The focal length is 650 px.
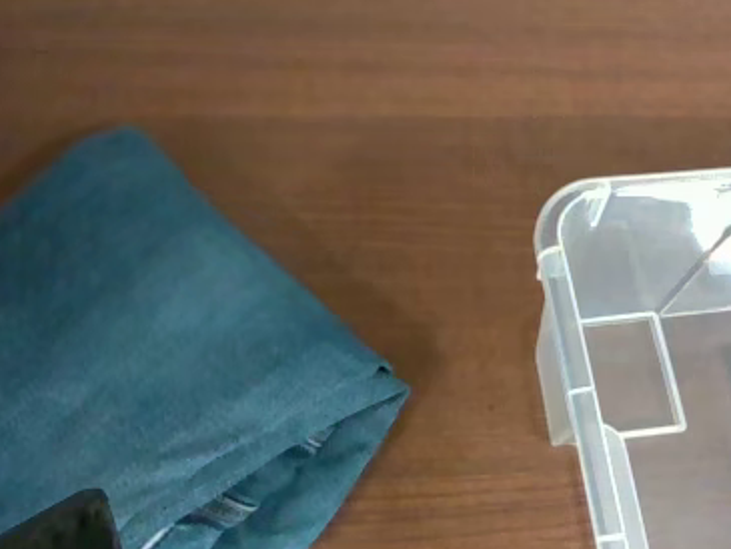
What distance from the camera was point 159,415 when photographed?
318 millimetres

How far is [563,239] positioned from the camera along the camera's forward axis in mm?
275

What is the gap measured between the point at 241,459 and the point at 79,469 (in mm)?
71

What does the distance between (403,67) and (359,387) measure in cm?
25.5

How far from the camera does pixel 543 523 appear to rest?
1.095 feet

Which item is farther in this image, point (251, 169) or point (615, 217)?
point (251, 169)

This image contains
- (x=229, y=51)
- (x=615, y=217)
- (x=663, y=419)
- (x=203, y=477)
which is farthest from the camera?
(x=229, y=51)

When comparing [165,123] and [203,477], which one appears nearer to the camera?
[203,477]

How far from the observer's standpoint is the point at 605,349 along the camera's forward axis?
0.369 metres

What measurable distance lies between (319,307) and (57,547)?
280mm

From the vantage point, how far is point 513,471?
0.347 m

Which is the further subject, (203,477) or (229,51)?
(229,51)

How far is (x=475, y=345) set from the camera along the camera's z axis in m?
0.381

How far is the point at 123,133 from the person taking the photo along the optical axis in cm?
41.0

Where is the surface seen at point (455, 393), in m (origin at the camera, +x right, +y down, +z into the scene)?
(0.052, 0.069, 0.369)

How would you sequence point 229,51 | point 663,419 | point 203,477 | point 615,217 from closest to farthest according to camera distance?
point 615,217
point 203,477
point 663,419
point 229,51

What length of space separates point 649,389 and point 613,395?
2.2 centimetres

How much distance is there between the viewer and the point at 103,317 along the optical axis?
34.6cm

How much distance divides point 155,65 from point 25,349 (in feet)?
0.809

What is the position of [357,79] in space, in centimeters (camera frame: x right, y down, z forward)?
(-0.4, -14.0, 47.5)

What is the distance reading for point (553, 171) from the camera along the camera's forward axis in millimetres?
428

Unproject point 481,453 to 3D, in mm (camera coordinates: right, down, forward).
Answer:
(65, 99, 353)

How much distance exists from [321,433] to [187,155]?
223 mm
